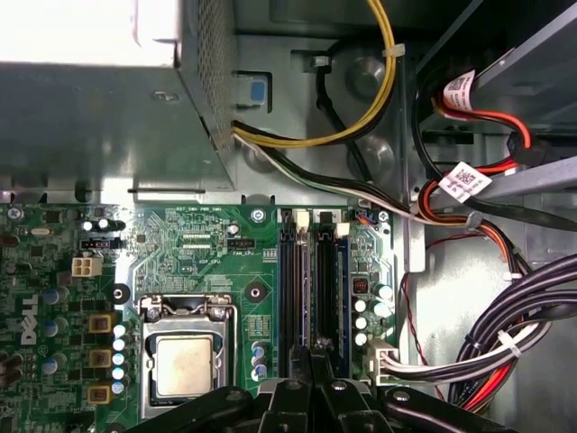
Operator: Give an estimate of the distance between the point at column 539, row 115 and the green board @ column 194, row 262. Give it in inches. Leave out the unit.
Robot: 8.1
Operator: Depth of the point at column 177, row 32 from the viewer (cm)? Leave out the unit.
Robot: 6.4
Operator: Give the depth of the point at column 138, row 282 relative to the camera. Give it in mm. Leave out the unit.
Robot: 197
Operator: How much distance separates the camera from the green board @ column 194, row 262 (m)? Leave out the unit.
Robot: 0.200
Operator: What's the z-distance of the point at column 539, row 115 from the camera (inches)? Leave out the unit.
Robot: 7.6
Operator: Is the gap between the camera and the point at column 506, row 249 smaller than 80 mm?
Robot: no
